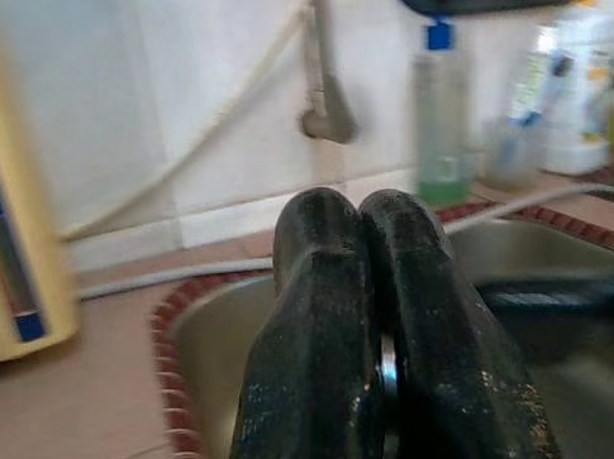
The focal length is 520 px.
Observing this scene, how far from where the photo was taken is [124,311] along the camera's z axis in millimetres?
416

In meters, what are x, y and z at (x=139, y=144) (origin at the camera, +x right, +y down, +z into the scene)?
(-0.157, -0.080, 0.479)

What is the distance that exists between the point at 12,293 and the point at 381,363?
31.7 cm

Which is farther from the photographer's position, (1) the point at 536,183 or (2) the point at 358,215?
(1) the point at 536,183

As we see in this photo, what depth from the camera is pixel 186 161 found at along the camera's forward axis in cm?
50.0

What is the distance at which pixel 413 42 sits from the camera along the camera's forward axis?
0.564 m

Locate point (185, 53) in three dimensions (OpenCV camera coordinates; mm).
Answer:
(-115, -167, 475)

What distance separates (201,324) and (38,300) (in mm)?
138

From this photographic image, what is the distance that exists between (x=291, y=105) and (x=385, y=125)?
0.119m

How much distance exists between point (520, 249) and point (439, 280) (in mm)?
526

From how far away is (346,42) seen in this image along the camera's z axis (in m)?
0.533

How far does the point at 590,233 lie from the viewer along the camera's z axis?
48.8cm

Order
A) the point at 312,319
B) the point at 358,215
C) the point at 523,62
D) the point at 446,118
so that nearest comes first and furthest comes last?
1. the point at 312,319
2. the point at 358,215
3. the point at 446,118
4. the point at 523,62

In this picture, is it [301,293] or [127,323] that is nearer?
[301,293]

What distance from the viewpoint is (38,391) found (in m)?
0.331

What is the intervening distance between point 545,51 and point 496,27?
0.209 feet

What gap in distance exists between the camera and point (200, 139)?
493mm

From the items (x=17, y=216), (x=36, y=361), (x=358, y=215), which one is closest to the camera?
(x=358, y=215)

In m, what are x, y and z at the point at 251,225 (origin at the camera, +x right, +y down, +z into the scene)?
(-0.059, -0.004, 0.545)

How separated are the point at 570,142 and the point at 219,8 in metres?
0.442

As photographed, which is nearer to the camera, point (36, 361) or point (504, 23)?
point (36, 361)

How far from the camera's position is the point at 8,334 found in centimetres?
32.4

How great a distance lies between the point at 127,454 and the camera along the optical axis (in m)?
0.277
